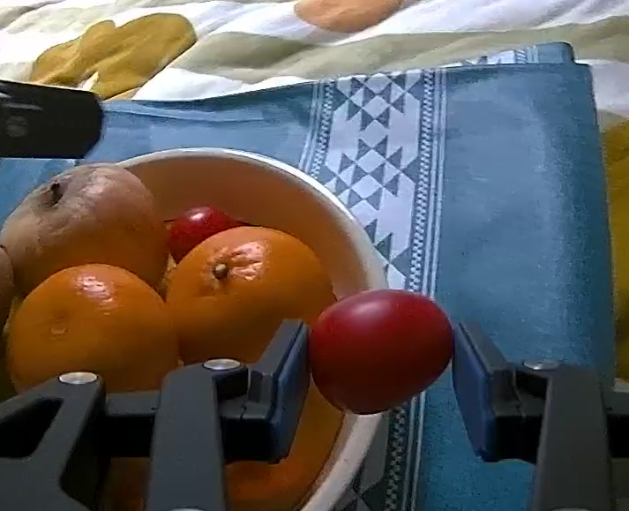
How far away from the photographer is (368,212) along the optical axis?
0.970ft

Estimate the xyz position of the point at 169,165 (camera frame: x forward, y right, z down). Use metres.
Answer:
(0.296, -0.067, -0.040)

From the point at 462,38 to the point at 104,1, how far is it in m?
0.553

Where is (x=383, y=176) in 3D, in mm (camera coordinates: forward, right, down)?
(305, 32, -37)

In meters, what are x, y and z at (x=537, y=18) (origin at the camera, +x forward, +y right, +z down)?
(0.636, 0.235, -0.249)

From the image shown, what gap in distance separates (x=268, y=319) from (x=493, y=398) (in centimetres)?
12.2

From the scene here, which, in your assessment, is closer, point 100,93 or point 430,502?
point 430,502

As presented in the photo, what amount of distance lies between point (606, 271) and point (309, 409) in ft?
0.407

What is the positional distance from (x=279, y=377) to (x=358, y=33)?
65.6 centimetres

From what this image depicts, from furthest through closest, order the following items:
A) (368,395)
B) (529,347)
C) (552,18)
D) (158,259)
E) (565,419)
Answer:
1. (552,18)
2. (158,259)
3. (529,347)
4. (368,395)
5. (565,419)

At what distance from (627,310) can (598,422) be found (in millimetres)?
413

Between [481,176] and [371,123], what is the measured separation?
0.226 ft

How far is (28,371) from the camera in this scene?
19.4 centimetres

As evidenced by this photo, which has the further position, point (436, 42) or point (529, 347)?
point (436, 42)

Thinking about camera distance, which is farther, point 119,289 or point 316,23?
point 316,23

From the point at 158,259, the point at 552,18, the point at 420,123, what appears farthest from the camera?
the point at 552,18

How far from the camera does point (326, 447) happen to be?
8.75 inches

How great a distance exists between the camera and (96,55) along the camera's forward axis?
79.5 cm

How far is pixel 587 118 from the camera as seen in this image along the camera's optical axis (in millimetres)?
283

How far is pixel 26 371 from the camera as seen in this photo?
0.195m

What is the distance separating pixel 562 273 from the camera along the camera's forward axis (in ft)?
0.789

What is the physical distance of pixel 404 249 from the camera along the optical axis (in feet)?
0.908

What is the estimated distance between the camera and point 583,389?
0.088m
